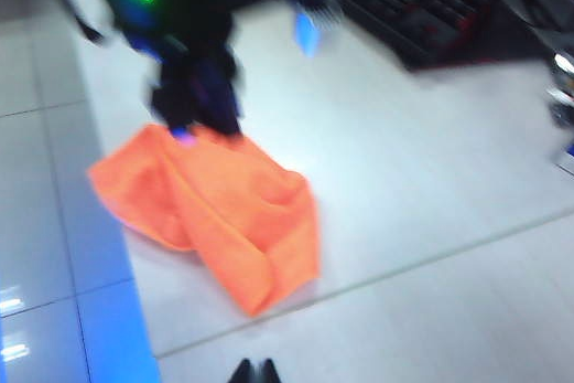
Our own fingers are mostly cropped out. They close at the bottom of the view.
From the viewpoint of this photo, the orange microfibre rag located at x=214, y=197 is 0.442 m away.
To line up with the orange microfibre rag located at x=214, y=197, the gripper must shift left.
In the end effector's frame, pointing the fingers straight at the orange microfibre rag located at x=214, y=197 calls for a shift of 0.076 m to the left and 0.169 m down.
